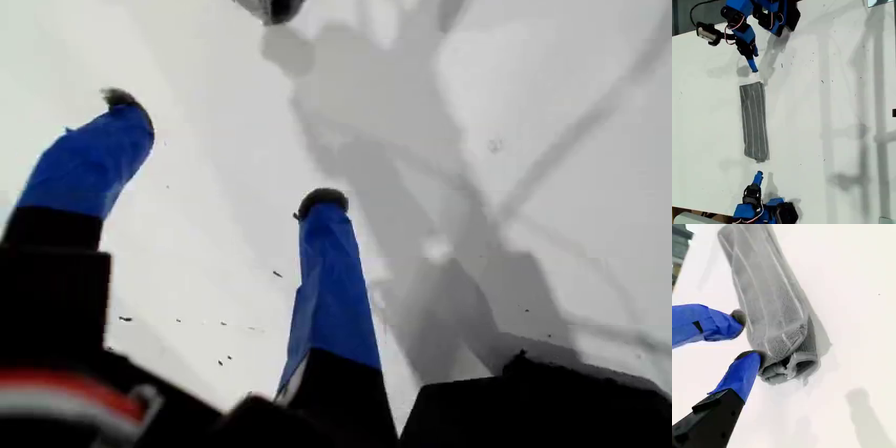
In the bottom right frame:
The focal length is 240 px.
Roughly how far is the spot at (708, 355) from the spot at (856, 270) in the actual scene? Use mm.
approx. 317 mm
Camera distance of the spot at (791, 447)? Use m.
approx. 0.251 m
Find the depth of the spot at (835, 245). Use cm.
approx. 24.2 cm
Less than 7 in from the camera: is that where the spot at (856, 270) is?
no
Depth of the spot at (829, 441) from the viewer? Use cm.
approx. 21.7 cm
